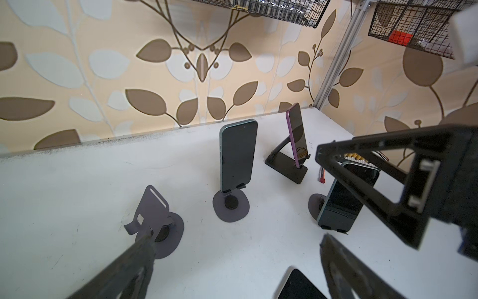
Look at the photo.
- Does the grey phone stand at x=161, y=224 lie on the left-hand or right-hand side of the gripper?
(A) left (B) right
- A
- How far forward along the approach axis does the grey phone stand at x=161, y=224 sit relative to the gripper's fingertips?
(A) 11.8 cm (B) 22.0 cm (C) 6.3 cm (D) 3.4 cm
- A
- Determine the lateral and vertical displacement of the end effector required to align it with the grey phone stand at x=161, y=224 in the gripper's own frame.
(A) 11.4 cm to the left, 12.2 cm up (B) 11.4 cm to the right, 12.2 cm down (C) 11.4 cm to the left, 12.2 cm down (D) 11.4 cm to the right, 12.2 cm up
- C
